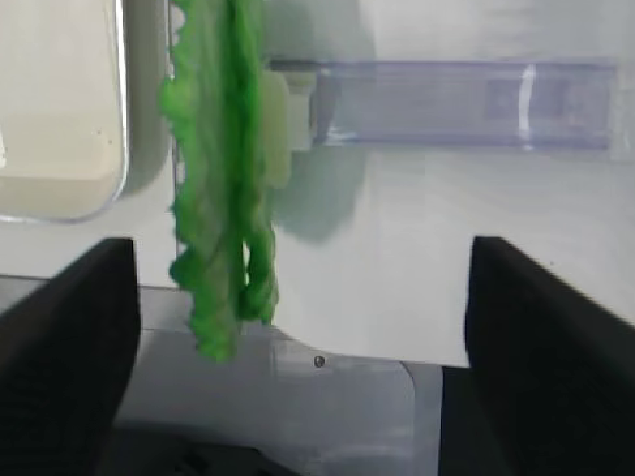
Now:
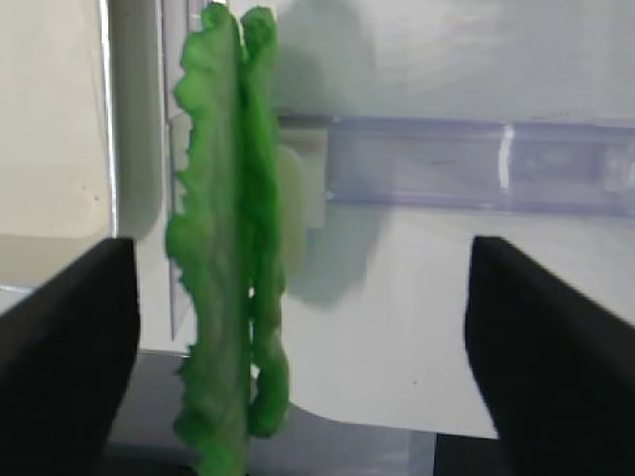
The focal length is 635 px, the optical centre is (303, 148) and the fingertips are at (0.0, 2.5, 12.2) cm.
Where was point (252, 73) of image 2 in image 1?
out of view
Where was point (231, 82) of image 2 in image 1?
out of view
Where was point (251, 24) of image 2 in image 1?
out of view
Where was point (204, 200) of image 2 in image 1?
[191, 69]
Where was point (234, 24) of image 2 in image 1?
out of view
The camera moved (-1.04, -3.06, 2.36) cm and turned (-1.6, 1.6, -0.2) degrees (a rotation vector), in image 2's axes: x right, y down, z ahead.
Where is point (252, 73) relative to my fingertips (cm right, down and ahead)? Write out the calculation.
Match in image 1: out of view, so can't triangulate
Depth by eye ≈ 15.1 cm
Right of the camera = (x − centre x) × depth ÷ focal length = (252 − 303) × 15.1 ÷ 635 = -1.2 cm
Down from the camera = (y − centre y) × depth ÷ focal length = (73 − 148) × 15.1 ÷ 635 = -1.8 cm
Offset = (right, down, depth) − fingertips = (-1.2, -1.8, 15.1) − (0.0, 2.5, 12.2) = (-1.2, -4.3, 2.9) cm
Would the fingertips close on that exact spot? no
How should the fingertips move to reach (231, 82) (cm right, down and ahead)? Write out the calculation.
Match in image 1: out of view, so can't triangulate
Depth by eye ≈ 14.0 cm
Right of the camera = (x − centre x) × depth ÷ focal length = (231 − 303) × 14.0 ÷ 635 = -1.6 cm
Down from the camera = (y − centre y) × depth ÷ focal length = (82 − 148) × 14.0 ÷ 635 = -1.5 cm
Offset = (right, down, depth) − fingertips = (-1.6, -1.5, 14.0) − (0.0, 2.5, 12.2) = (-1.6, -4.0, 1.8) cm
Would the fingertips close on that exact spot? no
